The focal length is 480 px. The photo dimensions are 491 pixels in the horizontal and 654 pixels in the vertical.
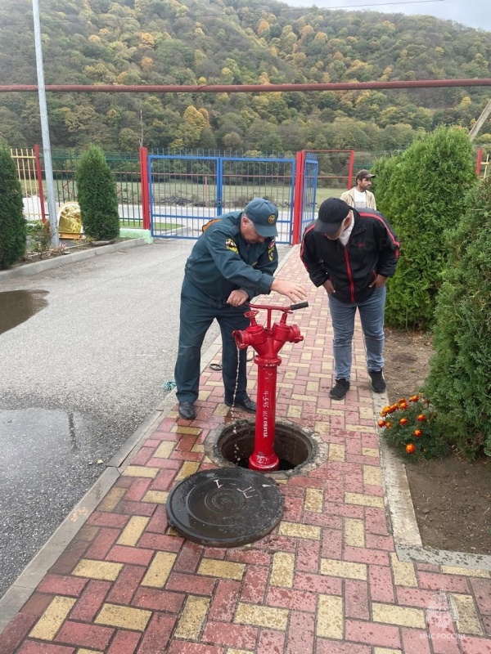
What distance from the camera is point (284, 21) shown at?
157 feet

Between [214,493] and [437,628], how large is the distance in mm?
1223

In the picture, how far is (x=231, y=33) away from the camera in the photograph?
45562 mm

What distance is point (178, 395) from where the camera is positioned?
367cm

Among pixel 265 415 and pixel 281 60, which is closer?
pixel 265 415

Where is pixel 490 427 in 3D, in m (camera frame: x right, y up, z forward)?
(1.34, -0.55, 2.65)

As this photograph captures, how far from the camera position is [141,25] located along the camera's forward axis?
4609 cm

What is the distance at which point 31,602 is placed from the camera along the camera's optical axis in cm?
202

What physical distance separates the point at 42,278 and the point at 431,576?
8331mm

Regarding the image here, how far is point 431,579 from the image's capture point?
6.98ft

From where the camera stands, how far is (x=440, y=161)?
521cm

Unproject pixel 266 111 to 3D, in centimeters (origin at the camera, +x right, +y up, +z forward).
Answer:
(153, 1585, 3556)

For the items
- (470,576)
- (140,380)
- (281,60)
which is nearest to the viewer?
(470,576)

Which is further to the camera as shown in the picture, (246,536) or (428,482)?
(428,482)

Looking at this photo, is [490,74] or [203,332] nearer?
[203,332]

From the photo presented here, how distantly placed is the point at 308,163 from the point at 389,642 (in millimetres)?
12366

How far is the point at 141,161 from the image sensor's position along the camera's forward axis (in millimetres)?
13438

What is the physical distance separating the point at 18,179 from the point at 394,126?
2512 centimetres

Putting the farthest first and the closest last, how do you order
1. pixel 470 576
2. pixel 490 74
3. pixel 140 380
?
1. pixel 490 74
2. pixel 140 380
3. pixel 470 576

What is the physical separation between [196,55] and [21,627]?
155ft

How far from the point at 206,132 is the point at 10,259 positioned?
86.4 feet

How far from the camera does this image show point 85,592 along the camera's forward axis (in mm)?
2055

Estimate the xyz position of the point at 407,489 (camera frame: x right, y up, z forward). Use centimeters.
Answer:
(92, -93, 277)
